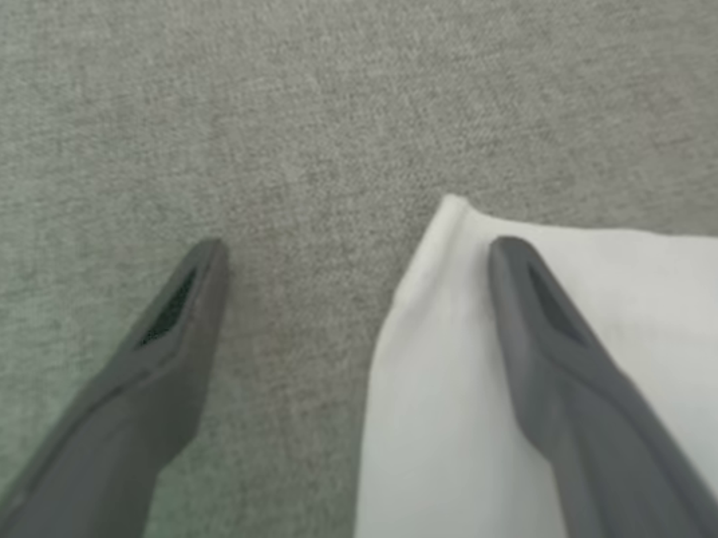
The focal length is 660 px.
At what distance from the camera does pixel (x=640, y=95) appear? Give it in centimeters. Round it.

13 cm

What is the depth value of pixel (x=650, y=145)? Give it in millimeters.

125 mm

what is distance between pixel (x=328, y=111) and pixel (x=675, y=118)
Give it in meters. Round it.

0.07 m

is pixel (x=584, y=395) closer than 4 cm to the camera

No

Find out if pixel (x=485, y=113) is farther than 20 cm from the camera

No

